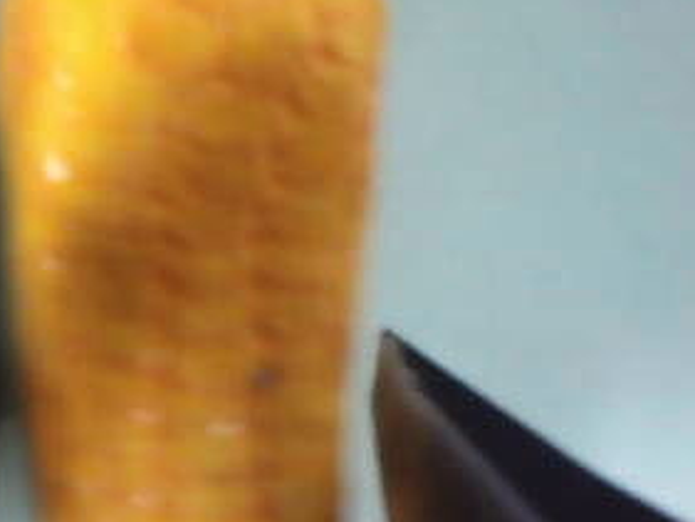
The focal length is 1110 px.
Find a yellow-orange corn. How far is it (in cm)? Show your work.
Pixel: (194, 300)
Endpoints: (11, 290), (357, 290)
Span in pixels = 357 − 11 = 346 px
True span ≈ 3.4 cm
Distance = focal length × true span / span in pixels = 1110 × 3.4 / 346 = 10.9 cm
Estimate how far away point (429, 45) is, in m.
0.137
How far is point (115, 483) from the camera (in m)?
0.107
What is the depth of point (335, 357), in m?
0.109
